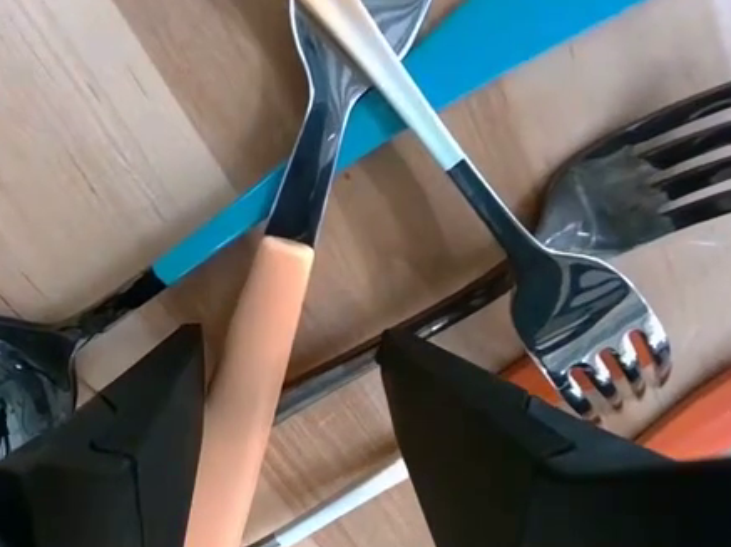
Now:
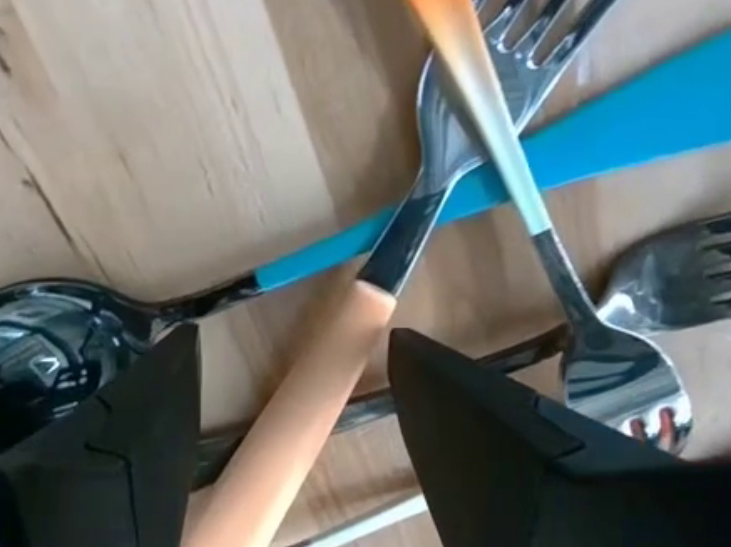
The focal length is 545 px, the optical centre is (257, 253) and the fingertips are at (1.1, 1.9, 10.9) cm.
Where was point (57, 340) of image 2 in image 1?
out of view
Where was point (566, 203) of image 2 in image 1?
[477, 125]
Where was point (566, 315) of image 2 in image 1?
[505, 249]
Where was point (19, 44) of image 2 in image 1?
out of view
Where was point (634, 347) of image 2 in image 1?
[588, 273]
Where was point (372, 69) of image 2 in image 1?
[231, 22]
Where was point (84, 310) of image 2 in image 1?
out of view
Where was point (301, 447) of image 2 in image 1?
[252, 435]
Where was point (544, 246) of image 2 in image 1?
[460, 177]
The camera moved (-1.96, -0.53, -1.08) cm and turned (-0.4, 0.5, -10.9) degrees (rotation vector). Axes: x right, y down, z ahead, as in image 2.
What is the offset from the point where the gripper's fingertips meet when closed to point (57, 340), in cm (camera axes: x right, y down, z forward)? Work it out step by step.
In image 1: out of view, so can't triangulate
Depth by eye ≈ 11.2 cm
Right of the camera = (x − centre x) × depth ÷ focal length = (57 − 257) × 11.2 ÷ 545 = -4.1 cm
Down from the camera = (y − centre y) × depth ÷ focal length = (340 − 253) × 11.2 ÷ 545 = 1.8 cm
Offset = (right, down, depth) − fingertips = (-4.1, 1.8, 11.2) − (1.1, 1.9, 10.9) = (-5.2, -0.1, 0.3) cm
Would the fingertips close on that exact spot? no
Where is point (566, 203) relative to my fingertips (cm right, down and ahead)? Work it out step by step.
In image 1: (477, 125)
Lens distortion: small
With the camera's turn undone = (477, 125) rotated by (0.4, -0.5, 10.9) degrees = (492, 165)
Disparity in x = 492 − 566 = -74 px
Pixels from centre = 492 − 257 = 235 px
Depth = (focal length × move right − pixels from centre × move ahead) ÷ disparity = (545 × (-1.96) − 235 × (-1.08)) ÷ (-74) = (-1068.2 − (-253.8)) ÷ (-74) = -814.4 ÷ (-74) = 11.0 cm
Right of the camera = (x − centre x) × depth ÷ focal length = (566 − 257) × 11.0 ÷ 545 = 6.2 cm
Down from the camera = (y − centre y) × depth ÷ focal length = (203 − 253) × 11.0 ÷ 545 = -1.0 cm
Offset = (right, down, depth) − fingertips = (6.2, -1.0, 11.0) − (1.1, 1.9, 10.9) = (5.1, -2.9, 0.1) cm
Would the fingertips close on that exact spot? no
